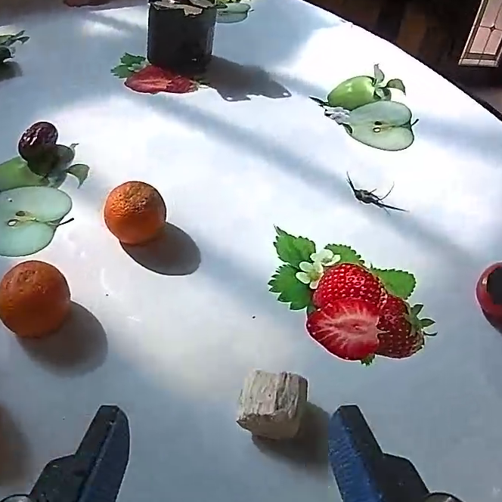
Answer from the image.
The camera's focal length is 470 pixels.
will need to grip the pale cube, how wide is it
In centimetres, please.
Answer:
~2.6 cm
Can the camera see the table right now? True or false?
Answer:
true
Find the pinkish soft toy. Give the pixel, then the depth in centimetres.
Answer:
not visible
